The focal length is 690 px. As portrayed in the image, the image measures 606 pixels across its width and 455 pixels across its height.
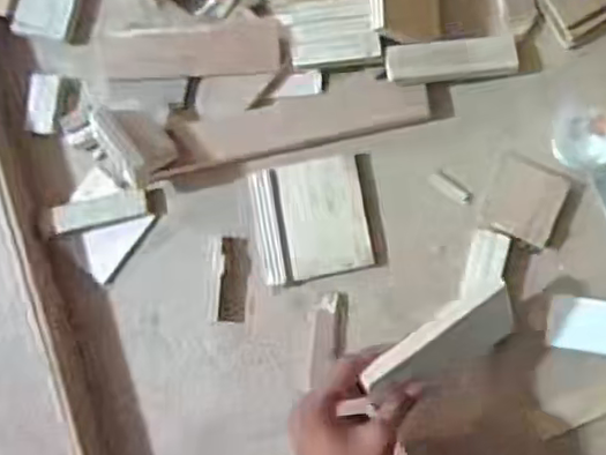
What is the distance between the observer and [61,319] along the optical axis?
694 mm

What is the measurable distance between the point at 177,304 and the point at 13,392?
0.577 feet

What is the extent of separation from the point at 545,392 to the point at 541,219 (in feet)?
0.505

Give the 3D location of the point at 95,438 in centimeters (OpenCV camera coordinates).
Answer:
(-18.0, 18.7, 68.4)

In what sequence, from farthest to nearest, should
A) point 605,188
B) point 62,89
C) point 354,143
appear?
1. point 62,89
2. point 354,143
3. point 605,188

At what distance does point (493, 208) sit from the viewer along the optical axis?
62.5cm

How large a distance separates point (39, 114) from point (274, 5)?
0.252 m

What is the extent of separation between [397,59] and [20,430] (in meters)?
0.495

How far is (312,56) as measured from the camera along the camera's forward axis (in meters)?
0.637

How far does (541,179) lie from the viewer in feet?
2.013

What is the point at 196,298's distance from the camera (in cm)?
68.9

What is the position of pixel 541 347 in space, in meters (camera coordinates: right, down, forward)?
(0.216, 0.107, 0.609)

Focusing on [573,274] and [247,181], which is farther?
[247,181]

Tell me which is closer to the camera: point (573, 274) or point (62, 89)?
point (573, 274)

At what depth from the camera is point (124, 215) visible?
2.322 ft

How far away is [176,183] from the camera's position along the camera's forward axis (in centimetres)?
70.3

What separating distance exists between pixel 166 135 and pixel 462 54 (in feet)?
0.947

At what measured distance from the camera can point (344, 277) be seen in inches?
25.70

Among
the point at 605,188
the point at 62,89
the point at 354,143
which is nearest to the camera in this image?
the point at 605,188

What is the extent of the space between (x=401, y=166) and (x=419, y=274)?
0.335 feet

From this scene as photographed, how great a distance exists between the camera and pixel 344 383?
0.545m

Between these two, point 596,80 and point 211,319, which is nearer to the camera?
point 596,80

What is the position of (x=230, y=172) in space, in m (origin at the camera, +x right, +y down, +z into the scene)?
(-0.066, -0.054, 0.680)
